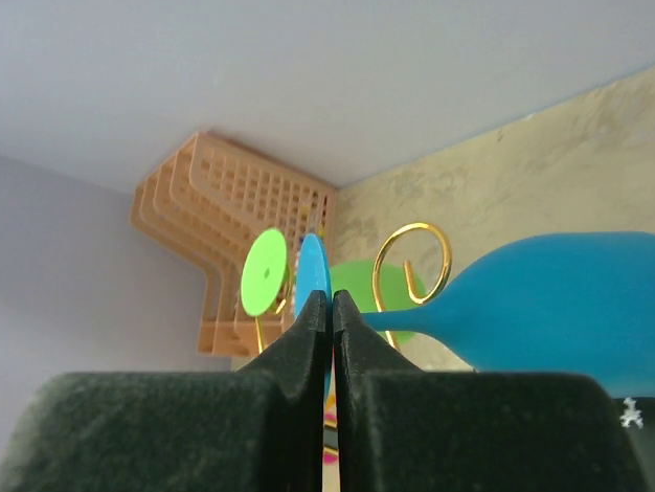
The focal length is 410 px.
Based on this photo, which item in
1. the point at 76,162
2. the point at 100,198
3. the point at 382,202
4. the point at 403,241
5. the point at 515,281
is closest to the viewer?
the point at 515,281

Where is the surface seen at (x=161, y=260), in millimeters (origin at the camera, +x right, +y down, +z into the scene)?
(-371, 32, 921)

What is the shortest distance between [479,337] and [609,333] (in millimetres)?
48

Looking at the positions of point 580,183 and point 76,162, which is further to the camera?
point 76,162

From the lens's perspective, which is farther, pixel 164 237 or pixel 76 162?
pixel 164 237

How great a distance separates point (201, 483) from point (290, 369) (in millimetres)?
50

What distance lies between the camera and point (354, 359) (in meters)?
0.084

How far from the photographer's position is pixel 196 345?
3.076 ft

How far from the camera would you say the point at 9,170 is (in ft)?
2.518

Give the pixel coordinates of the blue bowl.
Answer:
(558, 302)

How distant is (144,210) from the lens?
773 millimetres

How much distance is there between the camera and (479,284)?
176mm

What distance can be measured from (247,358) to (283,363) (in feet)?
2.780

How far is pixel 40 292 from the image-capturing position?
76.7 cm

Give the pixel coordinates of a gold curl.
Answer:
[410,259]

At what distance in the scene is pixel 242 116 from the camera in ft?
1.908

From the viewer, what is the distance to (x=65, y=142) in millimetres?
703

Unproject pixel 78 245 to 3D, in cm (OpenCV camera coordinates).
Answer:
(-49.6, -0.1, 82.0)

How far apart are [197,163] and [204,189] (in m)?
0.039
